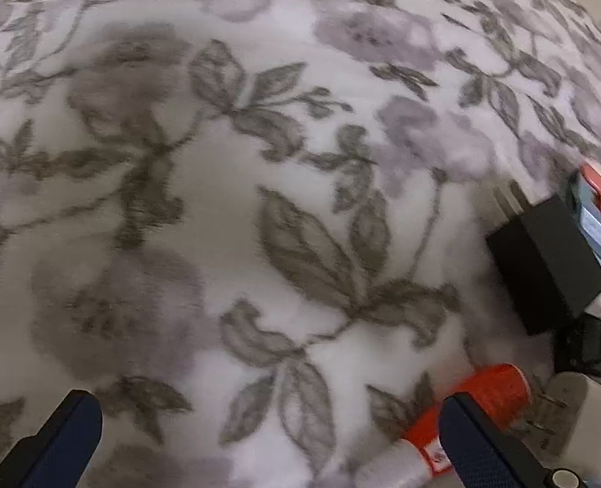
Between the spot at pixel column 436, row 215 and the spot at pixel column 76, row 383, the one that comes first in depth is the spot at pixel column 76, row 383.
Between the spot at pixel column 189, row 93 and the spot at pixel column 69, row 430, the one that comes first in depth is the spot at pixel column 69, row 430.
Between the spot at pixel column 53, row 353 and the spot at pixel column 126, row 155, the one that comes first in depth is the spot at pixel column 53, row 353.
